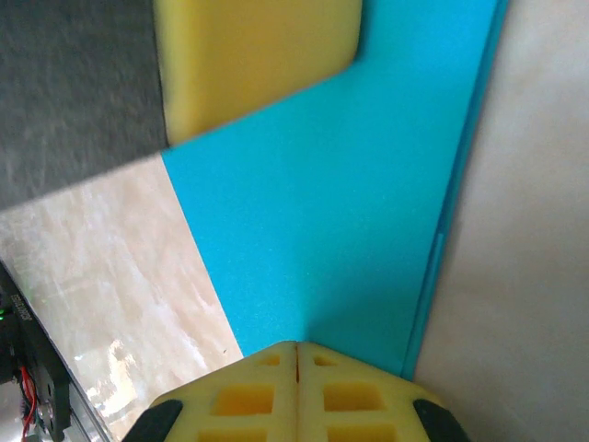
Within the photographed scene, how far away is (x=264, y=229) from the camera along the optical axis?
0.313 feet

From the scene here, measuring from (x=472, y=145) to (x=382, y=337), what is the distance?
0.138 ft

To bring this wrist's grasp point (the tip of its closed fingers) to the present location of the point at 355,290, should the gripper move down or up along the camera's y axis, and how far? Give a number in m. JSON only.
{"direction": "up", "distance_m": 0.021}

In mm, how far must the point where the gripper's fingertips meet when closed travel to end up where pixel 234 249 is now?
36

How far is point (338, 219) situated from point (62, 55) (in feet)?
0.181

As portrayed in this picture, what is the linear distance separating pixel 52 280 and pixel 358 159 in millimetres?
251

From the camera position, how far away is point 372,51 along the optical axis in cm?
6.5

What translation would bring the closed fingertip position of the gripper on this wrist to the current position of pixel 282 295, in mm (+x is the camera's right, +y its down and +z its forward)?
(-4, -17, 1)

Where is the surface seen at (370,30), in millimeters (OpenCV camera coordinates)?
(14, -35, 64)

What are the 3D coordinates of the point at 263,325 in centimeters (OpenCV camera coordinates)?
(-0.9, 2.8, 10.2)

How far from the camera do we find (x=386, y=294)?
74 millimetres

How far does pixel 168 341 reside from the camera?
14.4 cm

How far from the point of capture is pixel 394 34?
0.062 metres

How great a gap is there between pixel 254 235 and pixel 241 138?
2.6cm

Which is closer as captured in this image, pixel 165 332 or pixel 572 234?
pixel 572 234

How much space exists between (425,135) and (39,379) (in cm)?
34.7

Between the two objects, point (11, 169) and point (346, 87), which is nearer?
point (11, 169)

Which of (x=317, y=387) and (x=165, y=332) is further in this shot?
(x=165, y=332)

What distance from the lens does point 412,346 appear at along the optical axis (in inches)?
2.86

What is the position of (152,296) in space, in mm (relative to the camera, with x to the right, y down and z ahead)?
(-58, 29, 148)

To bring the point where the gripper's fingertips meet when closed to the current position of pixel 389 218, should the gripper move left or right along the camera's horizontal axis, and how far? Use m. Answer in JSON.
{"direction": "right", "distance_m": 0.018}

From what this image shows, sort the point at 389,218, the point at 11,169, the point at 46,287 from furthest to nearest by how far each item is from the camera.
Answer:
1. the point at 46,287
2. the point at 389,218
3. the point at 11,169

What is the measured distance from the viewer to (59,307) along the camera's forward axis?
0.243 metres

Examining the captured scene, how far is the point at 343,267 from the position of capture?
0.263 ft

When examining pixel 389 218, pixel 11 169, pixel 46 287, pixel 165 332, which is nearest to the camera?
pixel 11 169

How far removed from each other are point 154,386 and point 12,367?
22.2 centimetres

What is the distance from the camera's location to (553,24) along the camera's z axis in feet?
0.168
